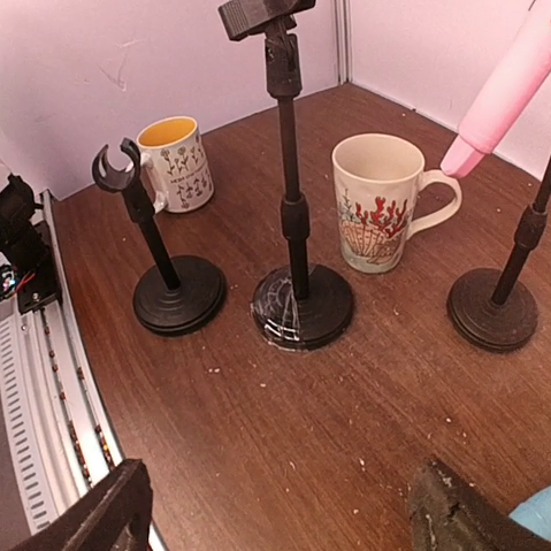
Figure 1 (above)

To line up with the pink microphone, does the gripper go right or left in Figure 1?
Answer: right
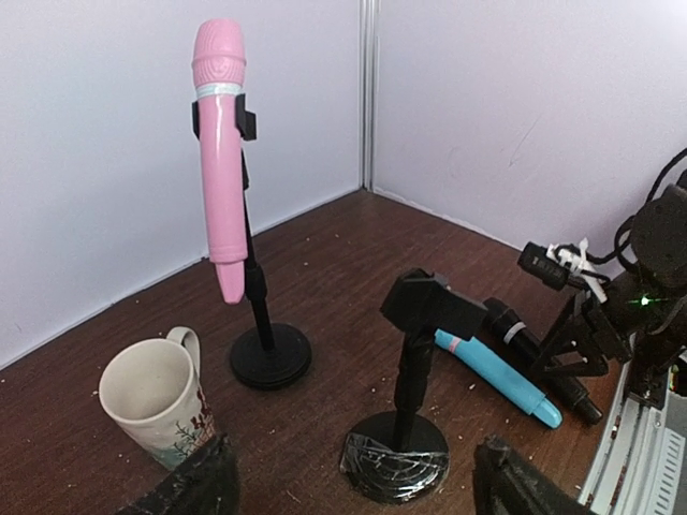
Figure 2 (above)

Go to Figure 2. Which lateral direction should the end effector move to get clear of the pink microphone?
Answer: right
